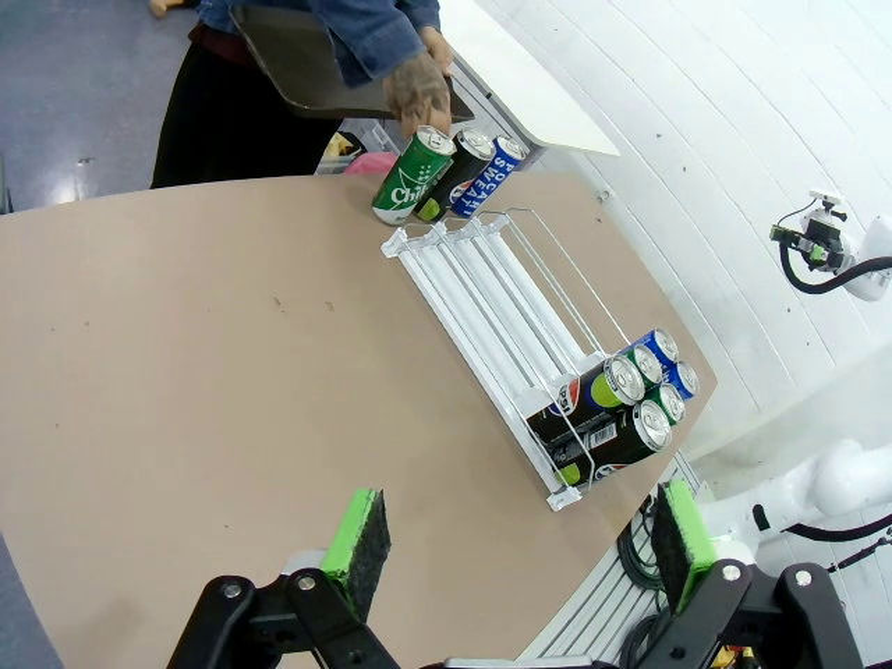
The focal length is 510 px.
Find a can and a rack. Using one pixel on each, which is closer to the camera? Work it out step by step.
Can: pixel (428, 152), depth ≈ 54.4 cm
Rack: pixel (524, 337), depth ≈ 66.4 cm
Depths: 54.4 < 66.4
Closer to the camera: can
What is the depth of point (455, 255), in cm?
66.9
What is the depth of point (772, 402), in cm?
175.3
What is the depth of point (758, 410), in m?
1.803
